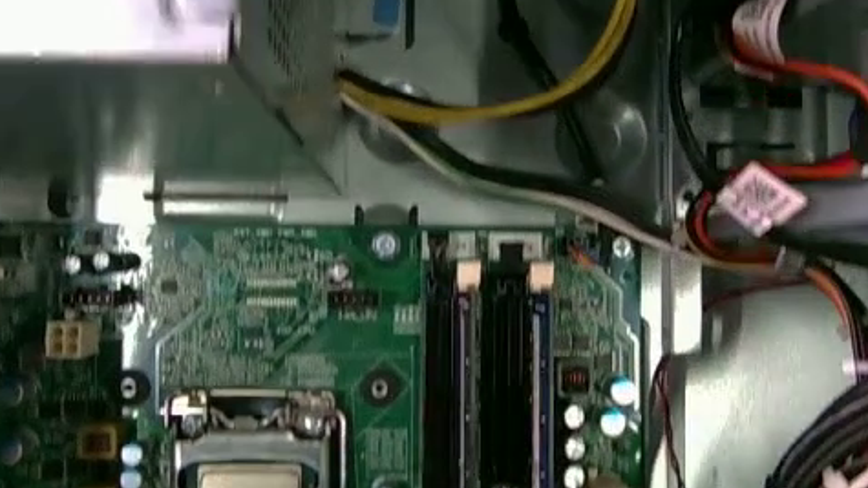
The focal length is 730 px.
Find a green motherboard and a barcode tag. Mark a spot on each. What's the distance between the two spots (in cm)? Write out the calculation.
Green motherboard: pixel (81, 399), depth ≈ 21.6 cm
Barcode tag: pixel (759, 201), depth ≈ 15.4 cm
Difference in the image plane ≈ 18.4 cm
Depth difference = 21.6 − 15.4 = 6.2 cm
Distance = √(difference in the image plane² + depth difference²) = √(18.4² + 6.2²) = 19.4 cm
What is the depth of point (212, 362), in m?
0.219
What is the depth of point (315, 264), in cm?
22.2
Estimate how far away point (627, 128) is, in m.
0.238
